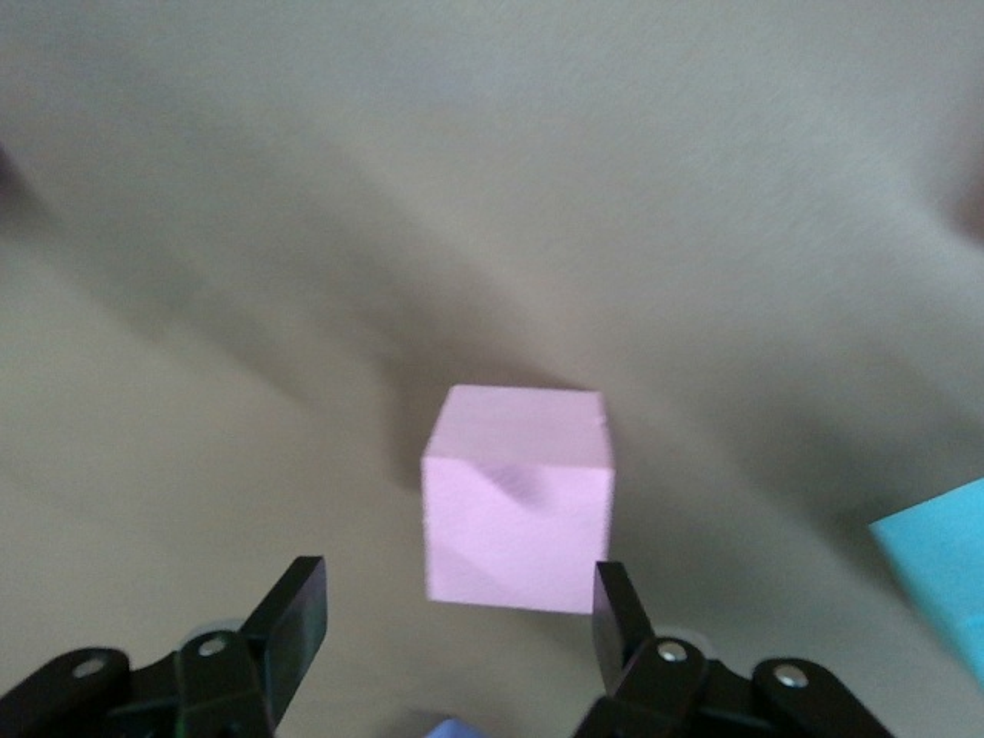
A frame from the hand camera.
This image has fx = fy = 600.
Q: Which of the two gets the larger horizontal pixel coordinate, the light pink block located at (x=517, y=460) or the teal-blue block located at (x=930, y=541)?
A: the teal-blue block
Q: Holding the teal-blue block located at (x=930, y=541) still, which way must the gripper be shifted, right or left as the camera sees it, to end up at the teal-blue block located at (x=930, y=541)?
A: right
